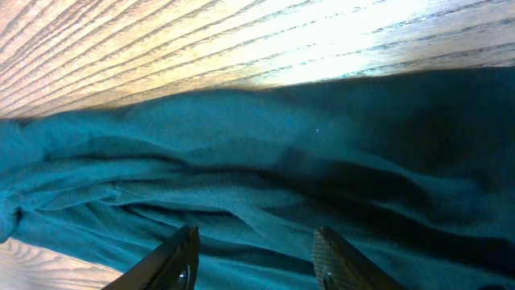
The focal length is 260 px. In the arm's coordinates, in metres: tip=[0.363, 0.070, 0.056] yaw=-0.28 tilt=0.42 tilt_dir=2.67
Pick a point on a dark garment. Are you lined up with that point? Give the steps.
Dark garment: at (374, 157)
Going straight down, the gripper lands at: (299, 171)
Gap right in the image ≈ 0.036 m
Gap up in the image ≈ 0.016 m
Image right, in the arm's axes = (cos(yaw), sin(yaw)) = (cos(-0.28), sin(-0.28)) = (0.961, -0.276)
Image up, in the arm's axes = (-sin(yaw), cos(yaw)) = (0.276, 0.961)
Move = gap right × image right + gap up × image up = 0.036 × (0.961, -0.276) + 0.016 × (0.276, 0.961) = (0.039, 0.005) m
New position = tip + move = (0.363, 0.070) + (0.039, 0.005) = (0.402, 0.075) m
Length of the move = √(0.039² + 0.005²) = 0.039 m
Lined up (within 0.02 m)? 0.039 ≥ 0.02, so no
